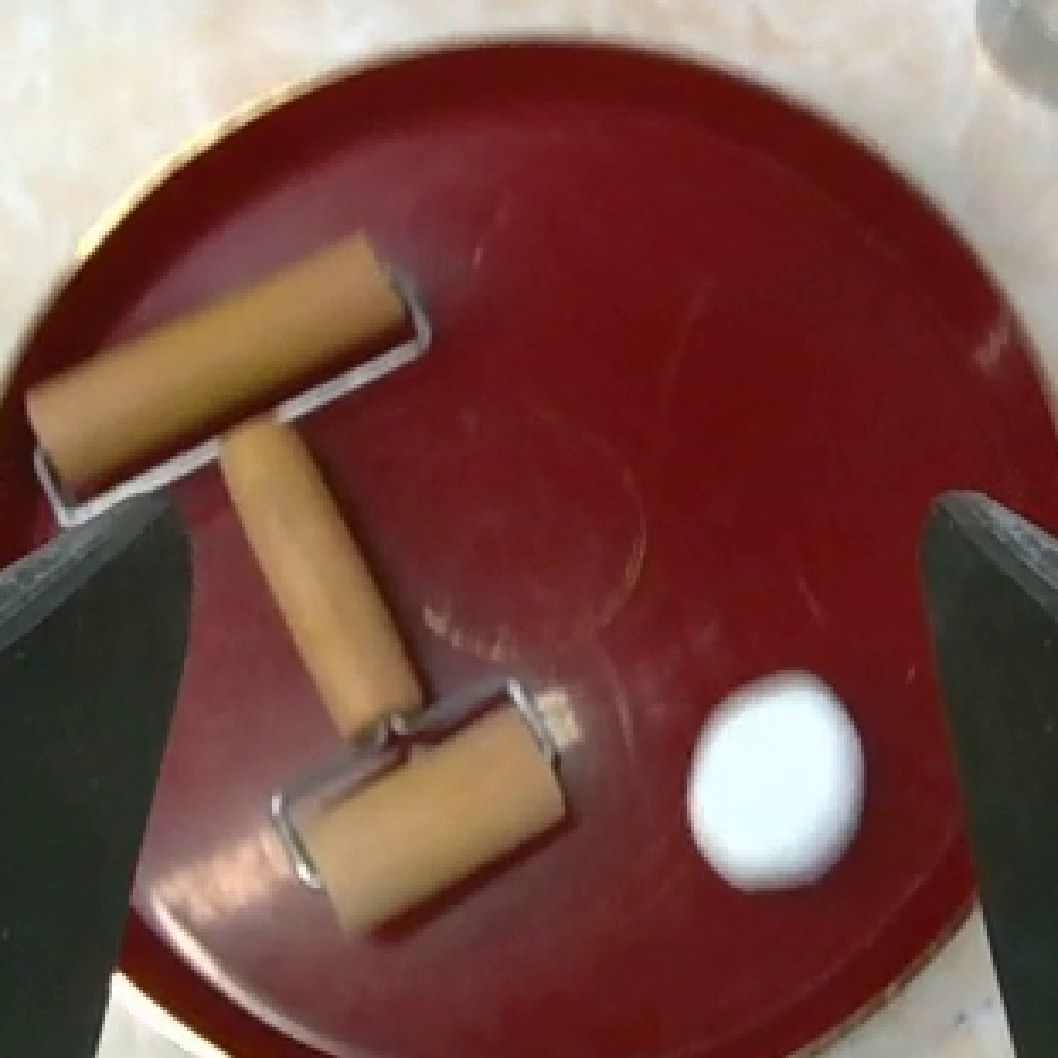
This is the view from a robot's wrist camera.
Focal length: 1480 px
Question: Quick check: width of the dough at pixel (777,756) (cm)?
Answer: 4.4 centimetres

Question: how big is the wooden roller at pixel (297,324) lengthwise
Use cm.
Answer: 10.6 centimetres

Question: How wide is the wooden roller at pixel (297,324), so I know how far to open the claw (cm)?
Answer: 3.1 centimetres

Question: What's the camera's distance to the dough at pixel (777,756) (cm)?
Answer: 37.1 centimetres

